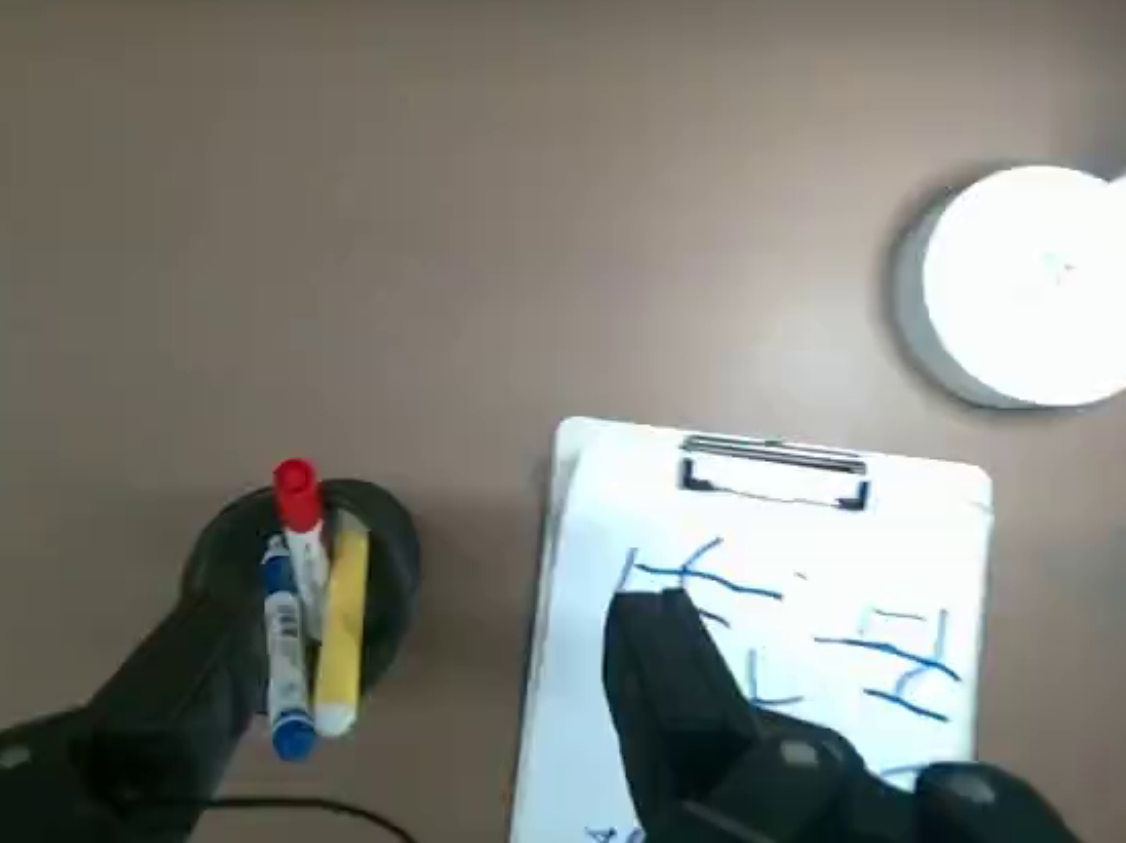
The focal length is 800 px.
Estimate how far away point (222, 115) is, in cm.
42.4
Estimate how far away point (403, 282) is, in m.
0.415
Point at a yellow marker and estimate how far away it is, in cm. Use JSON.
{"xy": [347, 591], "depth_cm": 33.3}
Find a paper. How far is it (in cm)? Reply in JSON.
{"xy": [843, 616], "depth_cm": 39.5}
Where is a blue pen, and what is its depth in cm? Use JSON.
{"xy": [288, 669], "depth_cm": 29.9}
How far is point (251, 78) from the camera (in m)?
0.426
